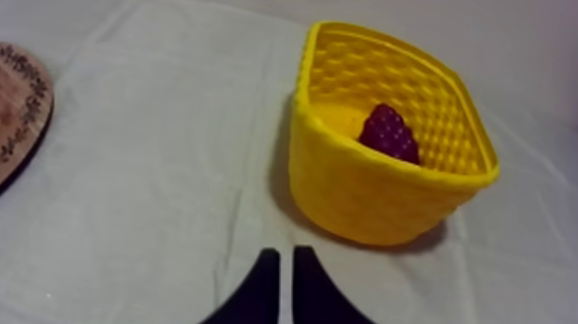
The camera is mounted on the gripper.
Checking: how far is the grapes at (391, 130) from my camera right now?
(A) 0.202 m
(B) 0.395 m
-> (B) 0.395 m
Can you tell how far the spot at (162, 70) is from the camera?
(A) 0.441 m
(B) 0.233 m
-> (A) 0.441 m
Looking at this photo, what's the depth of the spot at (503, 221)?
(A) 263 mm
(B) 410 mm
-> (B) 410 mm
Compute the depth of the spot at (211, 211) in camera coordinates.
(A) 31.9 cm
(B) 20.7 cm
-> (A) 31.9 cm
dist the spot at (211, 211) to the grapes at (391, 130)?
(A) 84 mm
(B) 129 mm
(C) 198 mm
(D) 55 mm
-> (C) 198 mm
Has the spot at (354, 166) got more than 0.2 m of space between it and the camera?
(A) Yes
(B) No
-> (A) Yes
